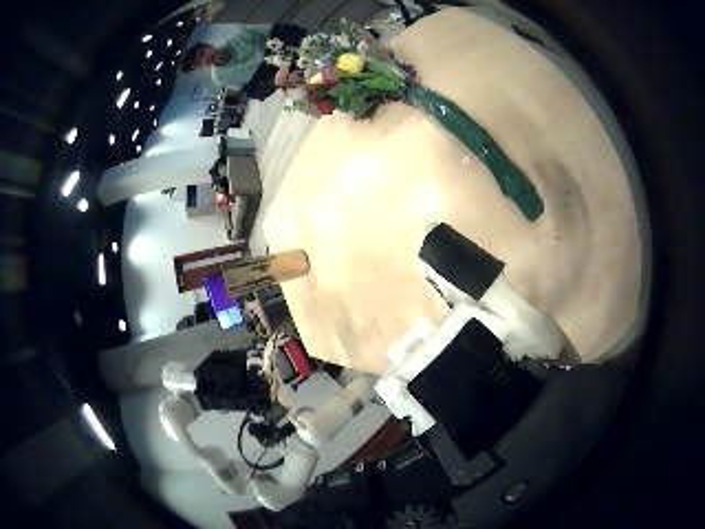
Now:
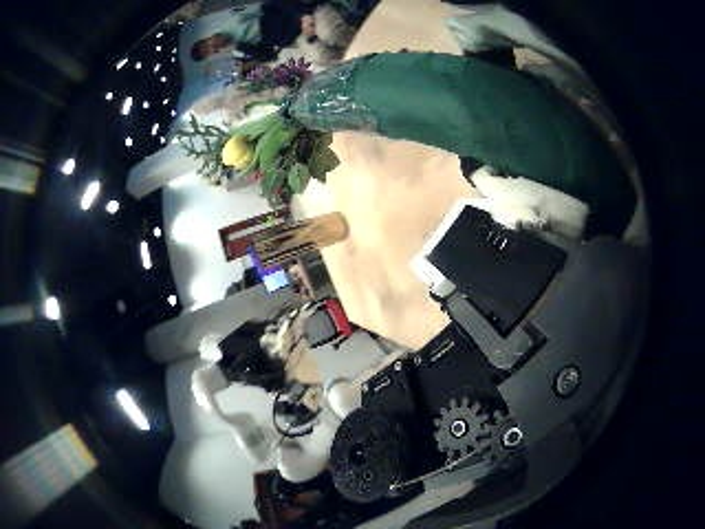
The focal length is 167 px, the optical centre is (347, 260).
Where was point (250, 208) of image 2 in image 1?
[207, 239]
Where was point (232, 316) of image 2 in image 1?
[181, 351]
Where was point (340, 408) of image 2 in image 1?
[310, 438]
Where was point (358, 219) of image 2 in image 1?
[320, 256]
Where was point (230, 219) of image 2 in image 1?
[186, 248]
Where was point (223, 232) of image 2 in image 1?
[178, 261]
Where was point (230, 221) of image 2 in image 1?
[186, 250]
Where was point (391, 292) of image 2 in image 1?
[352, 326]
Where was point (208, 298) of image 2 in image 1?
[157, 330]
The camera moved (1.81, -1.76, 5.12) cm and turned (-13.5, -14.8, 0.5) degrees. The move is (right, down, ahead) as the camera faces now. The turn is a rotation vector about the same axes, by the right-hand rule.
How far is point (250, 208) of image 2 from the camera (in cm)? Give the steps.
Same point in image 1: (207, 239)
Lens distortion: too large to triangulate
Depth by eye ≈ 382.4 cm
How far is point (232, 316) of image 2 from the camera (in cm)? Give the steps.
Same point in image 1: (181, 351)
Lens distortion: too large to triangulate
Depth by eye ≈ 212.0 cm
